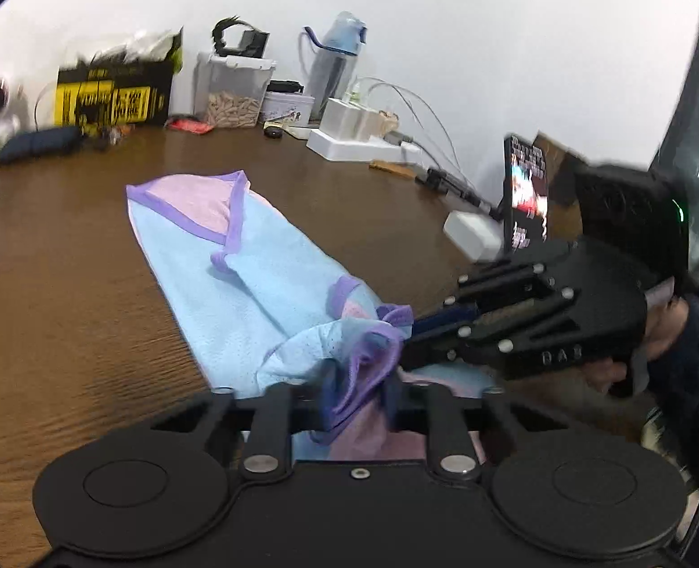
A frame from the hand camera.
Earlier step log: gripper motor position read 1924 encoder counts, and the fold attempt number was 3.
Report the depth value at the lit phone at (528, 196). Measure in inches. 14.0 inches
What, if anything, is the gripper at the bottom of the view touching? It is touching a bunched-up part of a light blue and pink cloth with purple edging.
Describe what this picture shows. Two black grippers are handling a piece of fabric on a brown wooden table, with a bottle, containers, cables and a lit screen around it.
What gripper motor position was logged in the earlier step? The gripper motor position was logged as 1924 encoder counts.
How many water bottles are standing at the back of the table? One bottle
